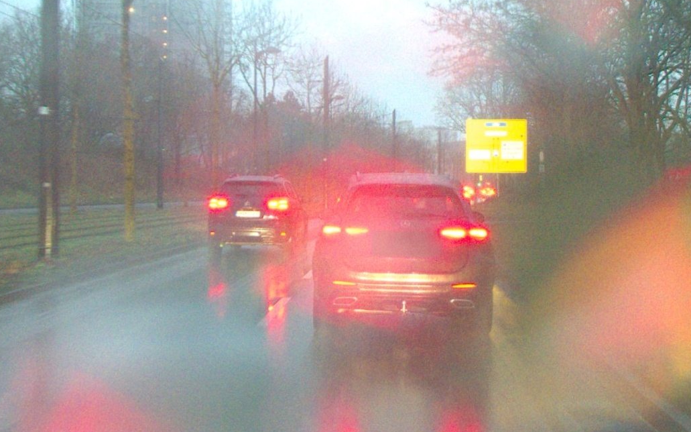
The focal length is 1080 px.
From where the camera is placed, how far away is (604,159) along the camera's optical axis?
203 ft

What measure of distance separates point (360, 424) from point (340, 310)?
3.34 feet

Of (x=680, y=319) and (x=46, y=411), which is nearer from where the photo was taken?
(x=46, y=411)

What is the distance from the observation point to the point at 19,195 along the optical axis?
6868 cm

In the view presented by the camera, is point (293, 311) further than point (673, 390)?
Yes

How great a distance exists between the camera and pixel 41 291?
14.9 metres

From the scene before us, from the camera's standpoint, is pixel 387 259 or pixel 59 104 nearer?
pixel 387 259

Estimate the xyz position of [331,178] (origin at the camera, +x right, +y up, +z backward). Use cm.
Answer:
(-13, 34, -1017)

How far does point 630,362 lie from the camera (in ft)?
29.1

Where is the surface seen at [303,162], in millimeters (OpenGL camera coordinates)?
(-394, 473, -10137)

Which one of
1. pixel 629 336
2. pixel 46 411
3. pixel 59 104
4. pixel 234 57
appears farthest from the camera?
pixel 234 57

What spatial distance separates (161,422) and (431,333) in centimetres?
373

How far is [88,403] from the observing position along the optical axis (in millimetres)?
7537

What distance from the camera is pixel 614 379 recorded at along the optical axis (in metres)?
8.70

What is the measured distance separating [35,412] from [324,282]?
11.5 feet

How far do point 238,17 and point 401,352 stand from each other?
2532cm

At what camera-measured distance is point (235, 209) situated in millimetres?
22244

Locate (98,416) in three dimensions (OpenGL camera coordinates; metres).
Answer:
(-1.60, -1.23, -7.13)

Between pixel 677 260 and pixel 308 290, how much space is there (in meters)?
11.9

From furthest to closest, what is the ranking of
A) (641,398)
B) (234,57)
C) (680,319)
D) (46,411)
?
(234,57) > (680,319) > (641,398) > (46,411)

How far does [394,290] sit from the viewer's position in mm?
10085

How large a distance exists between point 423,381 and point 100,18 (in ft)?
139

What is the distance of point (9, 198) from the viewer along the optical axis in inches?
2615
